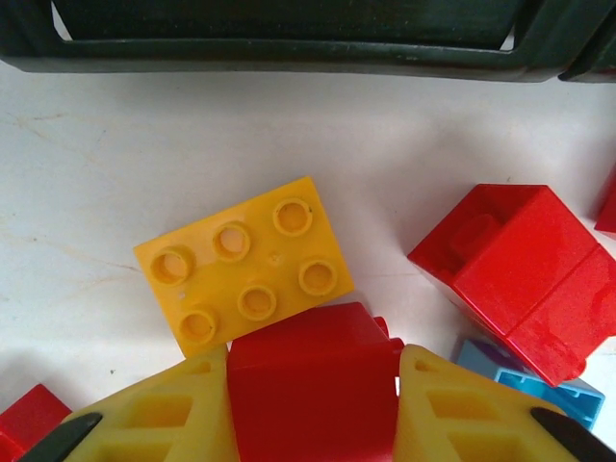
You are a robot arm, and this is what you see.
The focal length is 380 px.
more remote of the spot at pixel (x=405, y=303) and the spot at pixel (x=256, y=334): The spot at pixel (x=405, y=303).
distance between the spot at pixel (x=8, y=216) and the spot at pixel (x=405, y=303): 12.1 cm.
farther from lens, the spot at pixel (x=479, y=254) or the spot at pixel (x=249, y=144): The spot at pixel (x=249, y=144).
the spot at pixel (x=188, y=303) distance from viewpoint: 9.4 cm.
